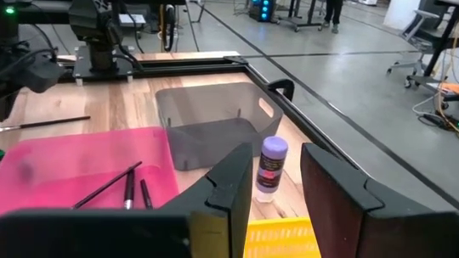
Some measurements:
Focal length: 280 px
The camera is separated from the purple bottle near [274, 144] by 36 cm.
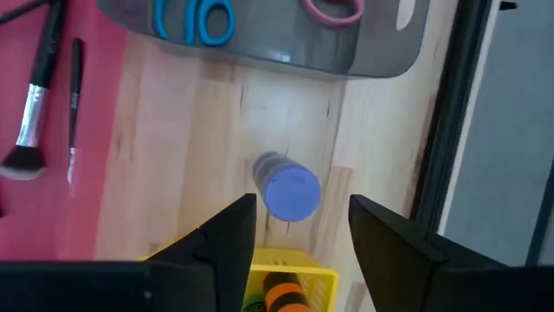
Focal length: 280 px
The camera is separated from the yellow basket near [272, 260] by 23 cm.
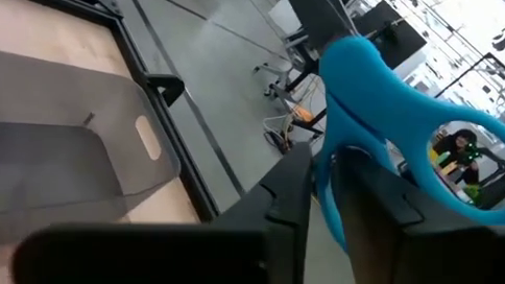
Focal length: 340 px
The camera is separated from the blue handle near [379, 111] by 10 cm.
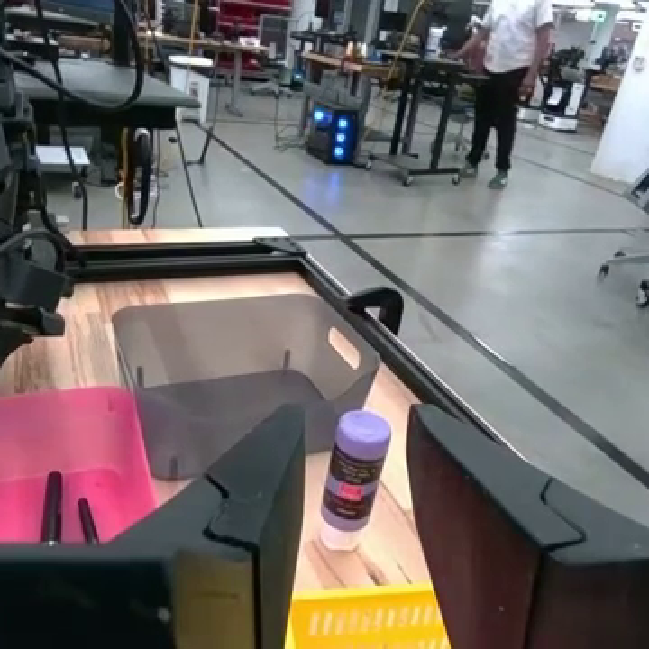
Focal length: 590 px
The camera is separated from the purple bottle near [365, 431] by 36 cm.
